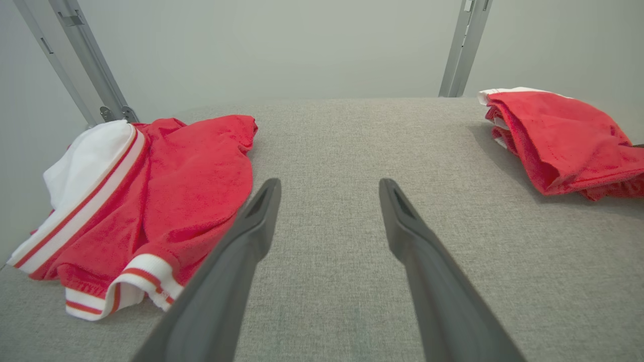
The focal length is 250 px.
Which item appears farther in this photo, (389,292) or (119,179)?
(119,179)

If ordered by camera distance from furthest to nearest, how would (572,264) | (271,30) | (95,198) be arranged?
1. (271,30)
2. (95,198)
3. (572,264)

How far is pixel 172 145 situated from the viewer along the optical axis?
265 millimetres

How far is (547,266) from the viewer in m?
0.172

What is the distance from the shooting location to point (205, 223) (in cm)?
17.6

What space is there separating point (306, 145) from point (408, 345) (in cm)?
21.7

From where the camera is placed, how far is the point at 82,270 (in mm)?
169

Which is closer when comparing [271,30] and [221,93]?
[271,30]

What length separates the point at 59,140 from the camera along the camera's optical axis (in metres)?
0.549

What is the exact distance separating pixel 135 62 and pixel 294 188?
730 mm

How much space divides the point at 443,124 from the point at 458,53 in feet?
1.575

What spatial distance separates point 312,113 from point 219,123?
0.480 ft

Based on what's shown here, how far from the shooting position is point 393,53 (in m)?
0.663

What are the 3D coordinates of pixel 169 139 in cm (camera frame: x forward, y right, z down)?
(27.1, -16.8, -3.9)

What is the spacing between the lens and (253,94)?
736 mm

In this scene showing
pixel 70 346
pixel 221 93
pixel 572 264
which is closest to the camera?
pixel 70 346

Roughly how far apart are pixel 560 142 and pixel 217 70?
0.745m

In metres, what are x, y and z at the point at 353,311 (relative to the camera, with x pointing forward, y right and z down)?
(0.159, 0.021, 0.091)

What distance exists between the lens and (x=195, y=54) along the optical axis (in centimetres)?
66.3

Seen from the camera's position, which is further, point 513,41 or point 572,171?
point 513,41

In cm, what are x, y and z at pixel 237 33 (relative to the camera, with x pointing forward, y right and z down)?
(63.3, -21.7, -36.4)

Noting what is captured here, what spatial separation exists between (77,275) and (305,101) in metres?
0.360

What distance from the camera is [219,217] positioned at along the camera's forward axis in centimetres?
18.9
